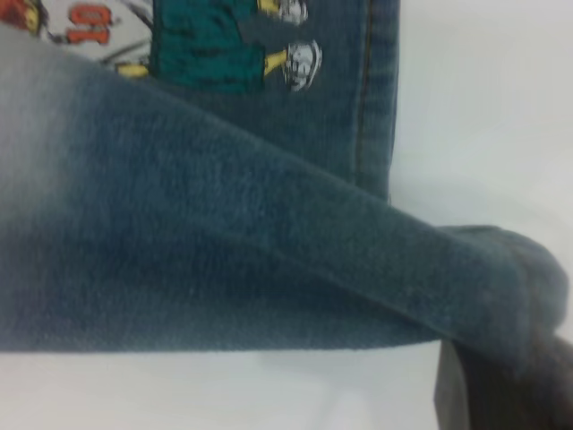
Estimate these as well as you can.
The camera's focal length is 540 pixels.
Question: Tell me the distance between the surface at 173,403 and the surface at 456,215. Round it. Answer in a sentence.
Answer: Going straight from the surface at 173,403 to the surface at 456,215 covers 18 cm.

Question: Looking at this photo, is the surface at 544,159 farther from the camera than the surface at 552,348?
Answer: Yes.

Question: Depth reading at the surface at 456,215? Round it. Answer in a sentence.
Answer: In this image, the depth of the surface at 456,215 is roughly 30 cm.

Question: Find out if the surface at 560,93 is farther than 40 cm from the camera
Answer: No.

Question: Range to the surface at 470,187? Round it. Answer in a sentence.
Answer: From where the picture was taken, the surface at 470,187 is about 30 cm away.

